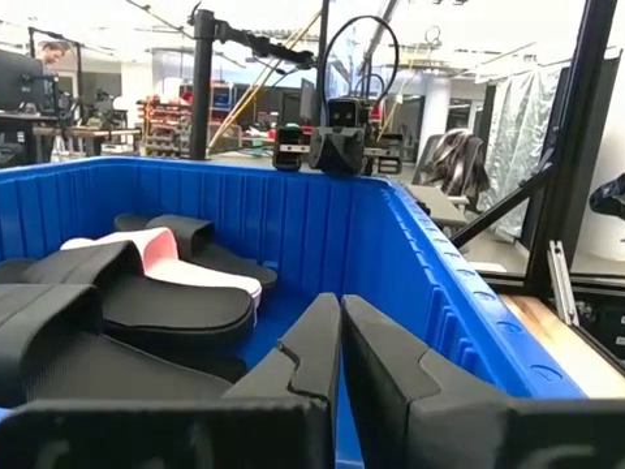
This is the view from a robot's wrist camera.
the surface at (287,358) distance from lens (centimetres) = 7
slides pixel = (78,313)
